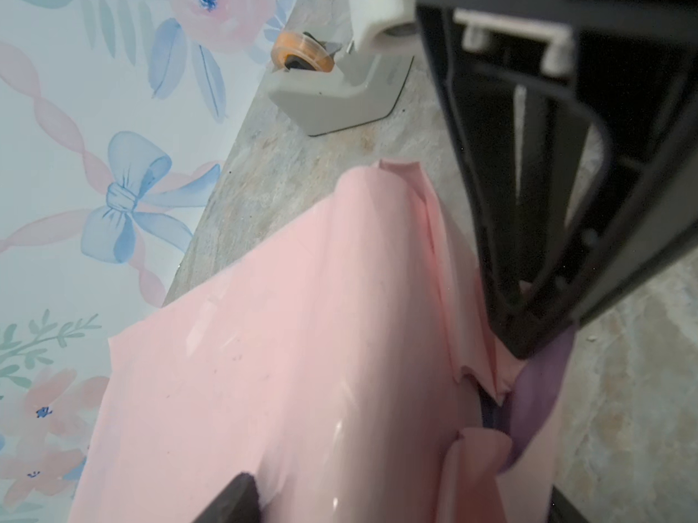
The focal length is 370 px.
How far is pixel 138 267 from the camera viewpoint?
498mm

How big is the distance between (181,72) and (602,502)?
22.23 inches

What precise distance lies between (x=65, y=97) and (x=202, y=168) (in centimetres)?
14.3

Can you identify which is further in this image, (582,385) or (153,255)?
(153,255)

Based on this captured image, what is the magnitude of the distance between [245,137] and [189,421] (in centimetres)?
38.4

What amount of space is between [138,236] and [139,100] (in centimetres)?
15.0

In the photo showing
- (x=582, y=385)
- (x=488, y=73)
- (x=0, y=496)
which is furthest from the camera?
(x=0, y=496)

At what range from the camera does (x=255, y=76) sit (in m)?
0.547

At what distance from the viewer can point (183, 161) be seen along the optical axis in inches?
20.17

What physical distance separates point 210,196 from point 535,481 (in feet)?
1.558

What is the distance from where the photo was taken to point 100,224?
18.66 inches

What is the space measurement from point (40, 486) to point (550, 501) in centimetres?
59.2

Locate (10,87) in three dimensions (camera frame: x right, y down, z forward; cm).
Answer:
(-33.2, -16.2, 42.7)

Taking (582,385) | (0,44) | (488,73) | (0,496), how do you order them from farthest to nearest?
(0,496)
(0,44)
(582,385)
(488,73)

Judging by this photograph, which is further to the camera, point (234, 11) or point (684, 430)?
point (234, 11)

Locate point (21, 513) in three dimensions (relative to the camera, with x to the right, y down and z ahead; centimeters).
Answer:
(-36.7, 26.9, 46.2)

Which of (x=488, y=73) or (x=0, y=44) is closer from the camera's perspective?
(x=488, y=73)

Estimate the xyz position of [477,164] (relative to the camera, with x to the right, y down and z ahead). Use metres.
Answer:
(0.028, -0.020, 0.079)

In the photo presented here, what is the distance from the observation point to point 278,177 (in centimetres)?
36.7

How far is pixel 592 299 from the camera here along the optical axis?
6.4 cm

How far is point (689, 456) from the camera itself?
0.088m

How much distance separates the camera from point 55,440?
47.2 cm

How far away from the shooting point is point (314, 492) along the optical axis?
0.076 m
